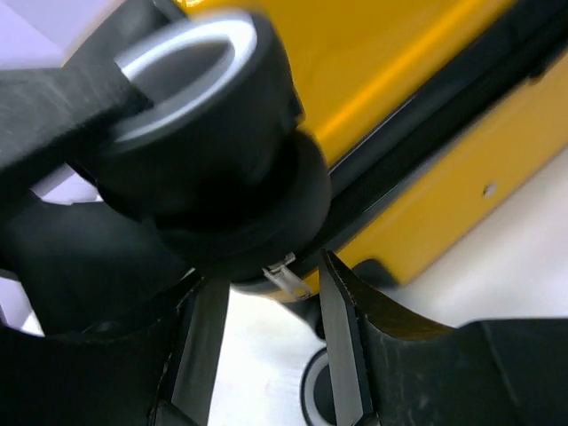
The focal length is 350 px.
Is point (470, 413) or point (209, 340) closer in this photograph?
point (470, 413)

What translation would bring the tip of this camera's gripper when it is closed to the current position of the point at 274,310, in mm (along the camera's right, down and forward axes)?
(-5, 64, 159)

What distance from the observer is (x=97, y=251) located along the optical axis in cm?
12.0

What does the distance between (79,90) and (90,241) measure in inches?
2.86

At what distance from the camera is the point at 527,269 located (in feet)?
0.690

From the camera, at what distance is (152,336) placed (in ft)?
0.226

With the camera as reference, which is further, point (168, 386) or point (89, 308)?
point (89, 308)

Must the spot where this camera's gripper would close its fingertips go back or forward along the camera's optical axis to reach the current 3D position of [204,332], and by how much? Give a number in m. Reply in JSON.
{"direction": "back", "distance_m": 0.041}

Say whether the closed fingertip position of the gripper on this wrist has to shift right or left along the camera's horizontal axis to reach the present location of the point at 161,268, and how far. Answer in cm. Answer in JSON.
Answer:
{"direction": "left", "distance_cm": 3.5}

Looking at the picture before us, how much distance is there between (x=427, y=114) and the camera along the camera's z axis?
6.21 inches

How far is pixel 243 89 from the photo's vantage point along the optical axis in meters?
0.071

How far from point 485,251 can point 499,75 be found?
0.116 metres

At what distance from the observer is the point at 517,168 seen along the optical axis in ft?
0.727

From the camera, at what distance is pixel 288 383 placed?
0.263m

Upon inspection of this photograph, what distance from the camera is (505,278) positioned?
0.704 feet

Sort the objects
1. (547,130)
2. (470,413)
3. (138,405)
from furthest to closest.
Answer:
(547,130) > (138,405) > (470,413)

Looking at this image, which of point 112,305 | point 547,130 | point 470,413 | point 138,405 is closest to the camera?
point 470,413

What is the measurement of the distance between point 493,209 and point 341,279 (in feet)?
0.597

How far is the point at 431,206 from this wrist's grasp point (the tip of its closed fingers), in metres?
0.107

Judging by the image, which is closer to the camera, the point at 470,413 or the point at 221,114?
the point at 470,413

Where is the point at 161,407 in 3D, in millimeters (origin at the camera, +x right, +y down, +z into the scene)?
(-26, 40, 72)

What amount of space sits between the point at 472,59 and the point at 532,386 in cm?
16.5

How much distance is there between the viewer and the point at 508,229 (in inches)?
9.03

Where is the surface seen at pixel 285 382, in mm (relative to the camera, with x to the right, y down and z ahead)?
(0, 127, 265)

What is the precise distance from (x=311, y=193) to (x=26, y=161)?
62 millimetres

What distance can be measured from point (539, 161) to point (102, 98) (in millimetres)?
262

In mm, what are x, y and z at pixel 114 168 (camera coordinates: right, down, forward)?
(-34, -9, 69)
